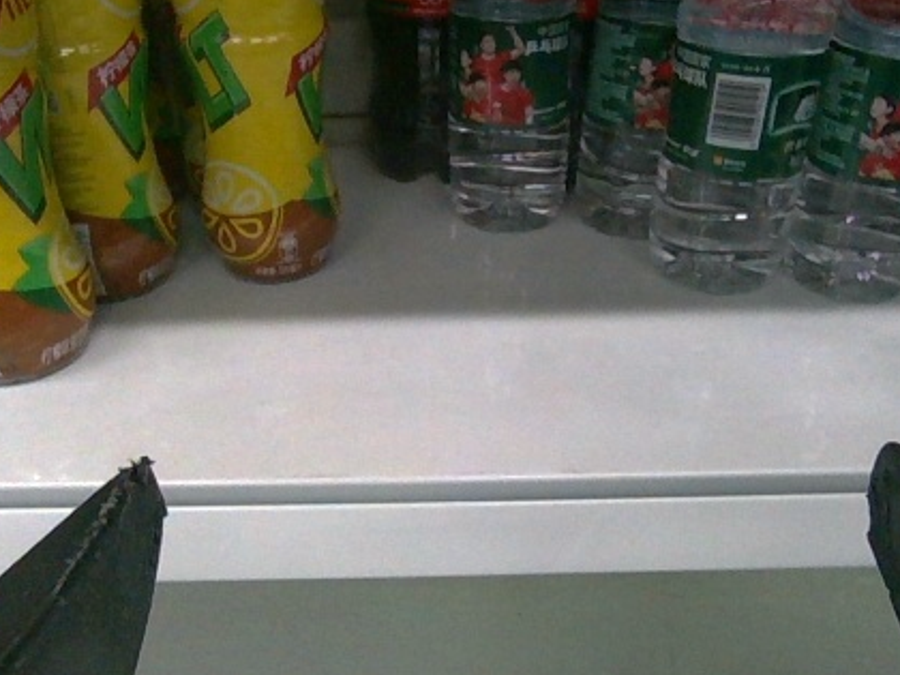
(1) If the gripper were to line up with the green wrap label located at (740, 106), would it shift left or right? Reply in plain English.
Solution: Right, no doubt.
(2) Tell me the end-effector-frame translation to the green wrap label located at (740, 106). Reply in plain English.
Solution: It's 12.3cm to the right, 4.1cm down and 28.5cm forward in the gripper's frame.
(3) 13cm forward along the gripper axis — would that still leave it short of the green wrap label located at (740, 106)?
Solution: Yes
